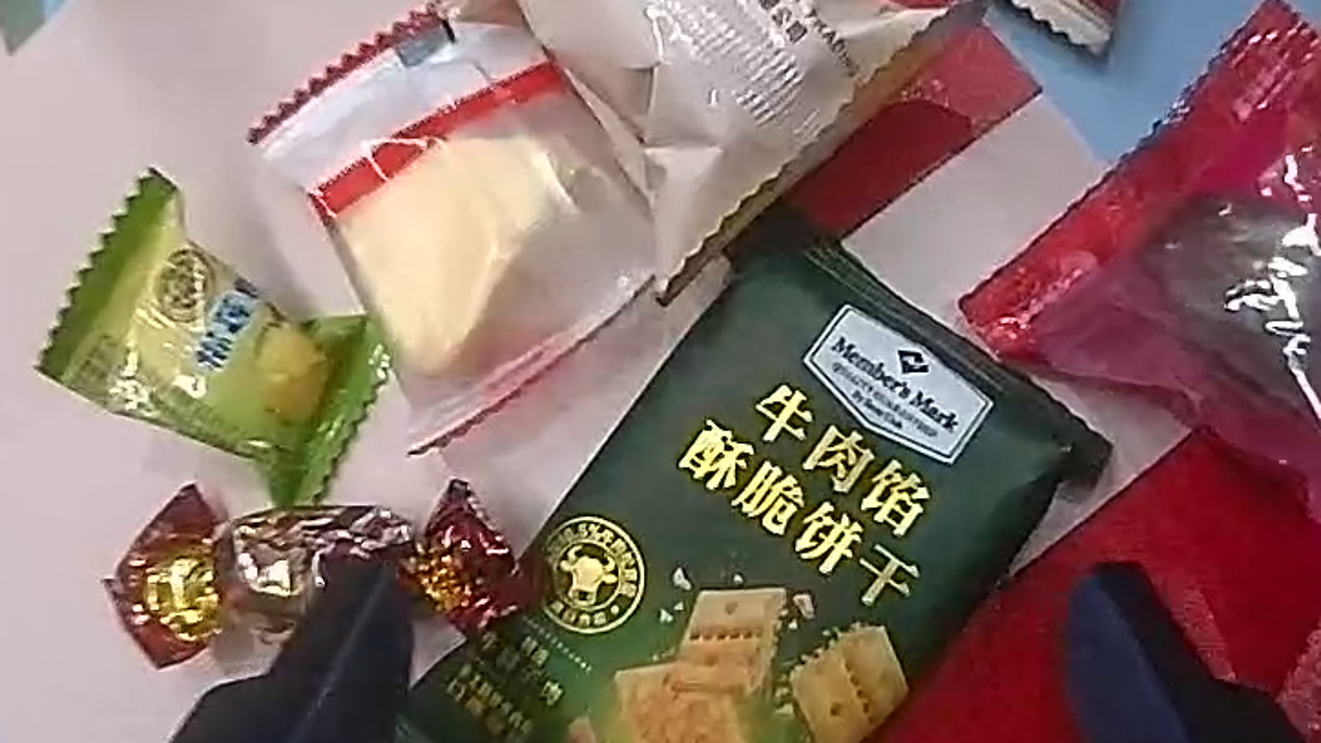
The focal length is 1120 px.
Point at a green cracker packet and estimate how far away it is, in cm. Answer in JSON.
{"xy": [821, 481], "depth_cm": 12.4}
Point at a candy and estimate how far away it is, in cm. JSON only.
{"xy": [1248, 274], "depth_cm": 10.8}
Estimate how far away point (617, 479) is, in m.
0.129
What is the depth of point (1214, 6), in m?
0.142
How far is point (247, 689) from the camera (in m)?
0.087
